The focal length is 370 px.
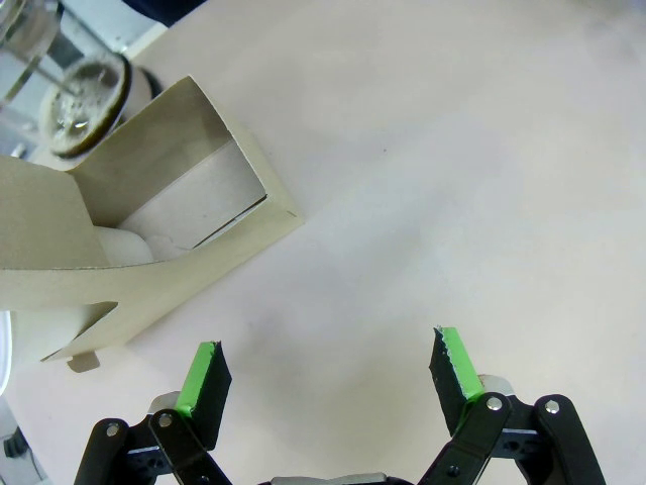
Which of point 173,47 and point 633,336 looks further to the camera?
point 173,47

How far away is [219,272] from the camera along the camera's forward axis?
0.778 feet

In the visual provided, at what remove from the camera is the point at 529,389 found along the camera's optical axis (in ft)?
0.705

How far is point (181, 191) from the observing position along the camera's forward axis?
25.9 centimetres

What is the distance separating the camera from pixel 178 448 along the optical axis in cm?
8.1

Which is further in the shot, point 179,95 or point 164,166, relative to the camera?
point 164,166

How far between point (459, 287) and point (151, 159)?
0.730 ft

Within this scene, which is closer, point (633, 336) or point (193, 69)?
point (633, 336)

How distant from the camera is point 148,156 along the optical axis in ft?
0.718

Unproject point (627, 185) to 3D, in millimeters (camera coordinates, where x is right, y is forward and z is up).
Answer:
(240, 214, 49)

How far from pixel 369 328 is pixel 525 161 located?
0.528 ft

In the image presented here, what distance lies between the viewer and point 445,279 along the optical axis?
23.0 centimetres

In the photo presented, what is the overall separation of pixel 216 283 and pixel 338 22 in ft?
0.731

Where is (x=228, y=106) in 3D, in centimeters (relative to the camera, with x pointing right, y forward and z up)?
(-7.2, 26.1, 10.8)

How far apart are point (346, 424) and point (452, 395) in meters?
0.147

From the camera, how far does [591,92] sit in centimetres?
22.2

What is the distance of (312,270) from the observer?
0.242m
